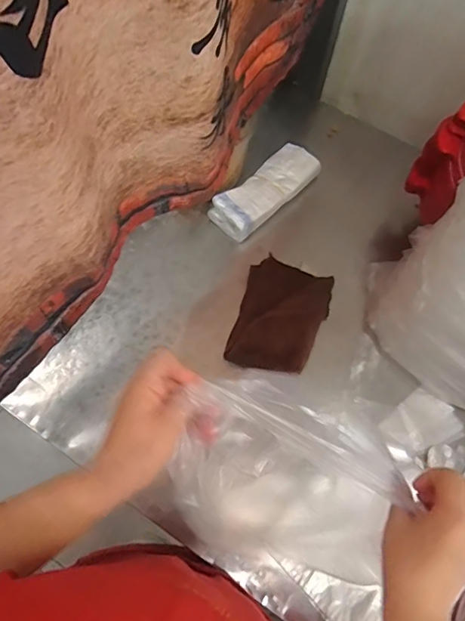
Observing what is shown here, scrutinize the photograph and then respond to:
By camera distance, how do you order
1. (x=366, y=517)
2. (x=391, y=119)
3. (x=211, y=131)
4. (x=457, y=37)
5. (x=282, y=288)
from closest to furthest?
(x=366, y=517) → (x=211, y=131) → (x=282, y=288) → (x=457, y=37) → (x=391, y=119)

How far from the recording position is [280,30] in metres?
0.647

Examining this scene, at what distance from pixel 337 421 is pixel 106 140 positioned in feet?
1.150

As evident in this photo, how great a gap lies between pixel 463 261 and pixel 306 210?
36.9 centimetres

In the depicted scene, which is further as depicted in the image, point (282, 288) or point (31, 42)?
point (282, 288)

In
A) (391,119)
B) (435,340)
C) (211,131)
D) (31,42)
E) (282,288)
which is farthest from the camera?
(391,119)

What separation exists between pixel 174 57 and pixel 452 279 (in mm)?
370

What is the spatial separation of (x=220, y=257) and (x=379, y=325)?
27.4 centimetres

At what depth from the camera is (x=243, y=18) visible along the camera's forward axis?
0.540 m

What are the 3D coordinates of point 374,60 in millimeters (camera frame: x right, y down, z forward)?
(275, -486, 895)

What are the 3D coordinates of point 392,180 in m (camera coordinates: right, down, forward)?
(0.292, -0.238, 0.842)

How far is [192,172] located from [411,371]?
0.414m

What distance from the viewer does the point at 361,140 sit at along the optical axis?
88.7cm

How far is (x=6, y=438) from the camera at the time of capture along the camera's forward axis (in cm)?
136.1

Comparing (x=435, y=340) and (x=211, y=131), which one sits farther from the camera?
(x=435, y=340)

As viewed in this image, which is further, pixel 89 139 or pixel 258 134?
pixel 258 134

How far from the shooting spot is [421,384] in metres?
0.674

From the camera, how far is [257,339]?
66.7 cm

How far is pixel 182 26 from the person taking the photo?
1.320 feet

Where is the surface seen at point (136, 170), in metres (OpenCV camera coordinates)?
(-0.110, -0.160, 0.527)

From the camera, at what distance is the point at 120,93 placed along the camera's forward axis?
0.430 metres

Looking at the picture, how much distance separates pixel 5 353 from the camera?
0.459 meters

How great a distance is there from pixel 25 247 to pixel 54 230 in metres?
0.029
